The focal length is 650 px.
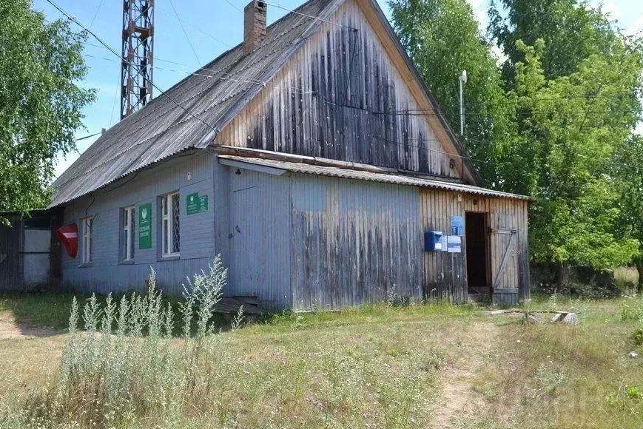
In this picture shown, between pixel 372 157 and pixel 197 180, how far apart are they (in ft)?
14.7

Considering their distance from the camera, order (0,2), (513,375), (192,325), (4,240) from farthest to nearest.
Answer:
1. (4,240)
2. (0,2)
3. (192,325)
4. (513,375)

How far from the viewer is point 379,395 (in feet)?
20.9

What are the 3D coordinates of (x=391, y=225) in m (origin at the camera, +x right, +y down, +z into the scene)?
(1.39, 0.23, 13.06)

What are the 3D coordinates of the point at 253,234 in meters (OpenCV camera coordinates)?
(-1.29, 0.37, 12.32)

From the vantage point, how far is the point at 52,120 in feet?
64.8

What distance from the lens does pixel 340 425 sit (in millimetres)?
5404

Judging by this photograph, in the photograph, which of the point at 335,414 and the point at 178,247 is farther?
the point at 178,247

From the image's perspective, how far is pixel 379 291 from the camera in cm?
1272

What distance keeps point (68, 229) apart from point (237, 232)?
377 inches

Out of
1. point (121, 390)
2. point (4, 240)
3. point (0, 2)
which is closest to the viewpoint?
point (121, 390)

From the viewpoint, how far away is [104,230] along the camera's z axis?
60.5ft

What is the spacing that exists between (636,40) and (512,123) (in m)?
10.6

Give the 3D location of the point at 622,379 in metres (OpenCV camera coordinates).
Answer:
(3.19, 1.75, 6.94)

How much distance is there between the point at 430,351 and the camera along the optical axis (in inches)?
322

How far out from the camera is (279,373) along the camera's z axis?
259 inches

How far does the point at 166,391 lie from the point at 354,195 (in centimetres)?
771

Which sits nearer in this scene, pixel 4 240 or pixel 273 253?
pixel 273 253

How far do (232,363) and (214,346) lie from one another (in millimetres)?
529

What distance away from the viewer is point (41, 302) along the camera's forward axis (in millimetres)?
15947

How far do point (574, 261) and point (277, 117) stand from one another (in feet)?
33.2

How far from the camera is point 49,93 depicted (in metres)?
19.8

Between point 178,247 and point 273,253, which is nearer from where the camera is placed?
point 273,253
